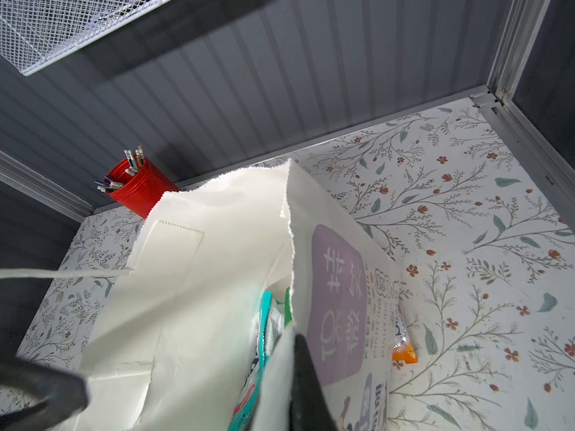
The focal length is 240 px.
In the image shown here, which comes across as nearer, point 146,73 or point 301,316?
point 301,316

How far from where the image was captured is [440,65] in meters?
0.485

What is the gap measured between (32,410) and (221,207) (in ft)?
0.485

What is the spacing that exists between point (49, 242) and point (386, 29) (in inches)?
39.78

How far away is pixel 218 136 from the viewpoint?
616 mm

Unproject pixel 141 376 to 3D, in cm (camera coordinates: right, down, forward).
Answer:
(-12.6, 13.0, 21.3)

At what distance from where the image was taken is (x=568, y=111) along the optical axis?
384mm

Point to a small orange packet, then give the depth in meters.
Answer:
[403,351], 0.311 meters

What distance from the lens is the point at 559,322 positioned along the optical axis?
0.285 metres

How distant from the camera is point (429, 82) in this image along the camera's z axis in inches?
20.14

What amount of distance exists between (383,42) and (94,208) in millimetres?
964

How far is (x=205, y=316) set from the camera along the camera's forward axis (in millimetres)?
255

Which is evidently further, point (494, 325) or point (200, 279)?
point (494, 325)

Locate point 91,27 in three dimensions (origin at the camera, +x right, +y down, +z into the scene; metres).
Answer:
(-0.260, -0.235, 0.319)

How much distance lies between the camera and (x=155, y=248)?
210mm

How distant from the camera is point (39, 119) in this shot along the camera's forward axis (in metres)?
0.568

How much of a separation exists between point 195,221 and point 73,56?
1.647 ft
